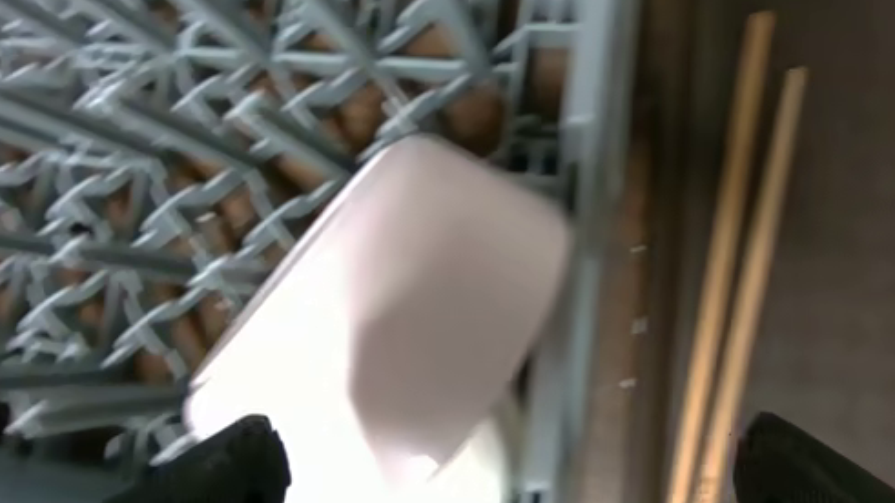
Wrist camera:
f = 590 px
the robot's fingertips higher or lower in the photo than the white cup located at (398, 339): lower
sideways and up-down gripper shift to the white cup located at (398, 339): 2 cm to the left, then 0 cm up
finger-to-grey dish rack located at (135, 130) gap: 27 cm
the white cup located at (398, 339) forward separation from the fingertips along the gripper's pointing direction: 3 cm
